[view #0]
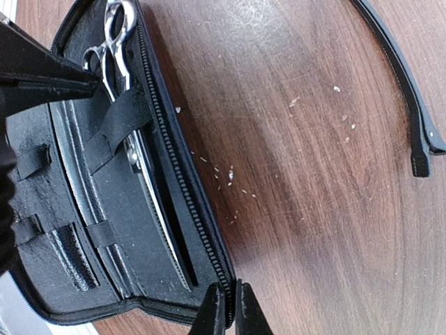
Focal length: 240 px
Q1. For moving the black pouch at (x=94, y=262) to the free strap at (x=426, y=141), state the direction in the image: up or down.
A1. Up.

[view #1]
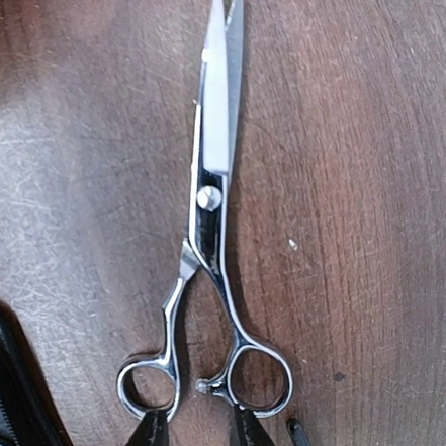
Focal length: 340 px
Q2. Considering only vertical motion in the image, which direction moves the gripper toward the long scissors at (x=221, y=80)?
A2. Up.

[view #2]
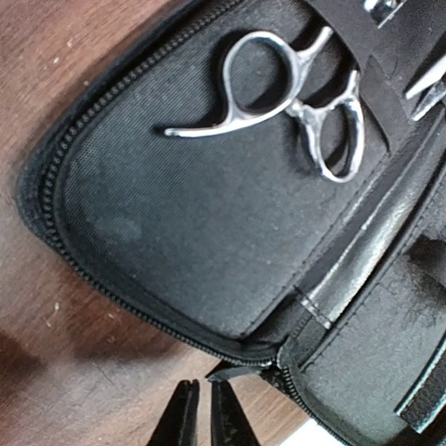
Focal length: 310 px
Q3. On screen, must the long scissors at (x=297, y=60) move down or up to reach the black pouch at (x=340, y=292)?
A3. Down.

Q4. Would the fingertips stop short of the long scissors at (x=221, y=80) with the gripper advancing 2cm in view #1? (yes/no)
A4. Yes.

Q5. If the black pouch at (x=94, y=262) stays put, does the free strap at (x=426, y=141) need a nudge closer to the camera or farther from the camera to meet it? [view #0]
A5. Farther.

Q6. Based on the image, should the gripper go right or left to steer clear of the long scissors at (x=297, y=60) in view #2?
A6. Left.

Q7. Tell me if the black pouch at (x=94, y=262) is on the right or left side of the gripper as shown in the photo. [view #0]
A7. Left.

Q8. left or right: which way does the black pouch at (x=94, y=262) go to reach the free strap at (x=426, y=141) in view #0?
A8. Right.

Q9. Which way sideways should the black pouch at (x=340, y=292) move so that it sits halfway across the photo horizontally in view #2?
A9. Left.

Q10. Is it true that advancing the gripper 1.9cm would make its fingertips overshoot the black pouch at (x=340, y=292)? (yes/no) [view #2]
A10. No.

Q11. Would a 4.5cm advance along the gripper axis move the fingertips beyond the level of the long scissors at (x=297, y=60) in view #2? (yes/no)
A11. Yes.

